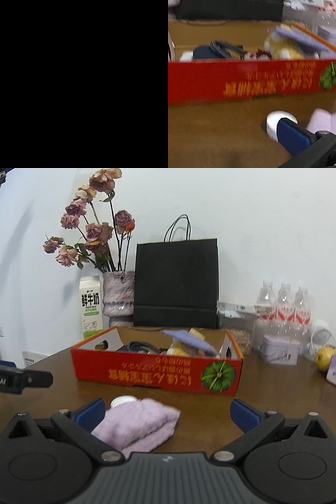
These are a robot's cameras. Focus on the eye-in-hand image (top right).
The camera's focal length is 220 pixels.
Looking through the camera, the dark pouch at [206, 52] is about 38.1 cm away.
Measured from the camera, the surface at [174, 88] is 28.0 cm away.
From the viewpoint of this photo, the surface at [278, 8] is 52.1 cm away.
